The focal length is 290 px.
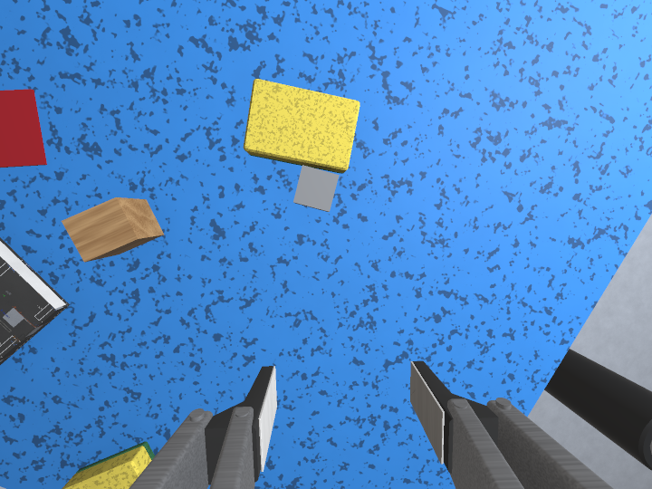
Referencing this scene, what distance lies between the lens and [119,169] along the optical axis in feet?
1.03

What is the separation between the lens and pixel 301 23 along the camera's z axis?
1.013 ft

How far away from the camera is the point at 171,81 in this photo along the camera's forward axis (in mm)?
307

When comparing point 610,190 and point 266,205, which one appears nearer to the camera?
point 266,205

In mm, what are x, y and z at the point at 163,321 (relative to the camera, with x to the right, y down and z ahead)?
(-186, 88, 335)

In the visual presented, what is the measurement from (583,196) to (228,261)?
424 millimetres

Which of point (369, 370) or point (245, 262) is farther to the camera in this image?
point (369, 370)

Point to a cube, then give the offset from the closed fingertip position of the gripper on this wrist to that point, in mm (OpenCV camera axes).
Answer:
(315,188), offset (-19, -120, 156)

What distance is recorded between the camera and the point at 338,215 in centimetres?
33.3

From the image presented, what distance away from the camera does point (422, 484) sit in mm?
378

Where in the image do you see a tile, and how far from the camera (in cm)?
(20, 129), 30.1 cm

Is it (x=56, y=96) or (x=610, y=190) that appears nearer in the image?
(x=56, y=96)

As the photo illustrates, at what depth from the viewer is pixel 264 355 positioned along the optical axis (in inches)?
13.64

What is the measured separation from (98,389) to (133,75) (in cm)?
35.1

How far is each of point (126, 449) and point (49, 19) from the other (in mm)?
473

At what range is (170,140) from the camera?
314mm

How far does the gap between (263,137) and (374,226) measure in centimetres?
15.3

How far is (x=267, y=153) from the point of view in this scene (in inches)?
11.57

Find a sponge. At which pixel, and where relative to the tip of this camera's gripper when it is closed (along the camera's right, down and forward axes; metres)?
(301, 126), offset (-0.033, -0.182, 0.157)

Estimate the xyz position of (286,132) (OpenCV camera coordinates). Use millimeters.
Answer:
(-39, -111, 292)

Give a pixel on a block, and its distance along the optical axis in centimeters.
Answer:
[112,227], 27.1 centimeters
